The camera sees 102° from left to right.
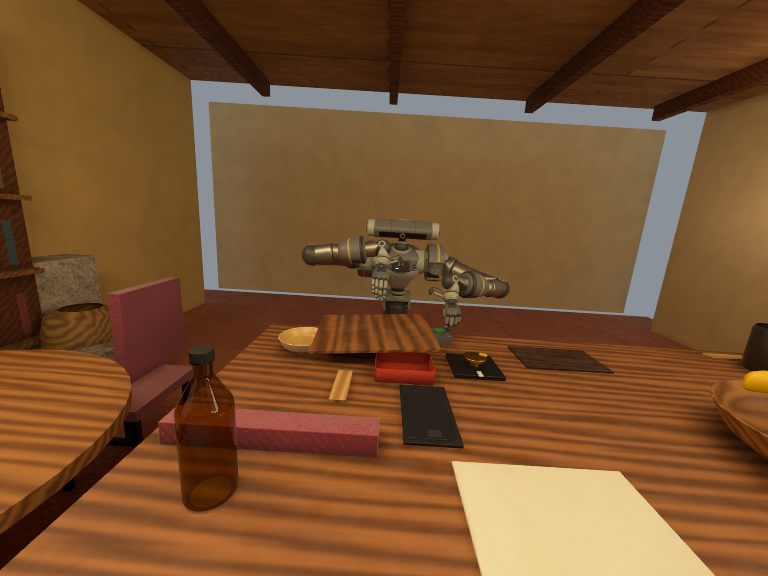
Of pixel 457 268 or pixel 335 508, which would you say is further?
pixel 457 268

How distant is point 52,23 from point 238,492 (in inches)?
146.89

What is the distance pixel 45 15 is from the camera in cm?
230.4

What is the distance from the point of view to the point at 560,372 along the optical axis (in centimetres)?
105.7

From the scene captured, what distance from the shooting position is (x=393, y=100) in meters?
3.777

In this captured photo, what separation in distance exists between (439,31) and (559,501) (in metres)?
3.303

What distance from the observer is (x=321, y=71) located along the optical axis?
11.519ft

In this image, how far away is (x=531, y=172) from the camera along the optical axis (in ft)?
16.560

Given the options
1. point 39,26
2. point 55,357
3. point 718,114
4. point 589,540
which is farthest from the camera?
point 718,114

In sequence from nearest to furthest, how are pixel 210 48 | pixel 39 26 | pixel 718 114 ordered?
1. pixel 39 26
2. pixel 210 48
3. pixel 718 114

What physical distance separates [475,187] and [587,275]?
2496 mm

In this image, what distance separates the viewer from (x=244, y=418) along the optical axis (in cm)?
64.6

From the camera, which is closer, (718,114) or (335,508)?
(335,508)

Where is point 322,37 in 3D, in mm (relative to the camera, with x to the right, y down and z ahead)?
(-560, -2282, 2839)

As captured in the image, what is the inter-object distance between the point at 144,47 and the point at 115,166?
4.444 feet

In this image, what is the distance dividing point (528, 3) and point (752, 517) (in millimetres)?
3012

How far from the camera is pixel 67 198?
2.543 metres

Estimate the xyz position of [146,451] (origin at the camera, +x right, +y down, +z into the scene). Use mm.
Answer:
(-464, 319, 609)

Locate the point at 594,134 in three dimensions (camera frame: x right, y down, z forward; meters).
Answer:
(3.320, -2.421, 4.915)

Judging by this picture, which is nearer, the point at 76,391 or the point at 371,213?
the point at 76,391

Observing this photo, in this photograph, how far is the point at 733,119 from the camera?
3.660 metres

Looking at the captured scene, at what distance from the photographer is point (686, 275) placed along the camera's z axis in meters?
4.112

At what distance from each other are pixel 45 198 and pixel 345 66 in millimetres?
2929
